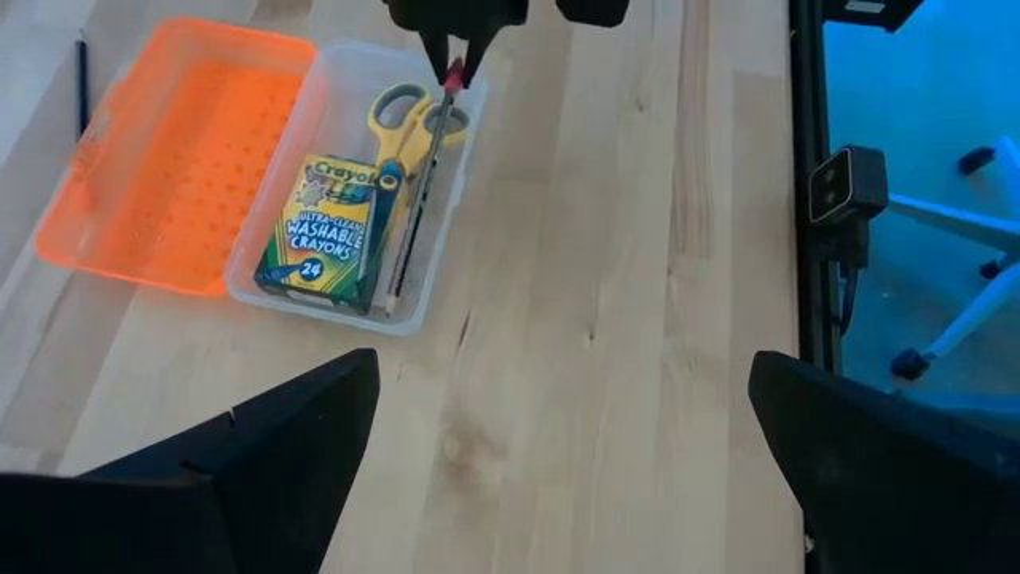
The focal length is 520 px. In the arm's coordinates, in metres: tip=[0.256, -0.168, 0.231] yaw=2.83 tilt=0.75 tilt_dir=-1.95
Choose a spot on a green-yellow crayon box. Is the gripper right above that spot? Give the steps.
Green-yellow crayon box: at (329, 224)
Where the gripper would land: (508, 468)
Gap right in the picture ≈ -0.122 m
Gap up in the picture ≈ 0.149 m
Picture right, in the arm's axes = (cos(yaw), sin(yaw)) = (cos(2.83), sin(2.83)) = (-0.952, 0.307)
Picture up, in the arm's axes = (-sin(yaw), cos(yaw)) = (-0.307, -0.952)
Move = gap right * picture right + gap up * picture up = -0.122 * (-0.952, 0.307) + 0.149 * (-0.307, -0.952) = (0.070, -0.179) m
New position = tip + move = (0.256, -0.168) + (0.070, -0.179) = (0.326, -0.347) m
Length of the move = sqrt(0.070^2 + (-0.179)^2) = 0.192 m
Lined up (within 0.02 m)? 0.192 >= 0.02, so no
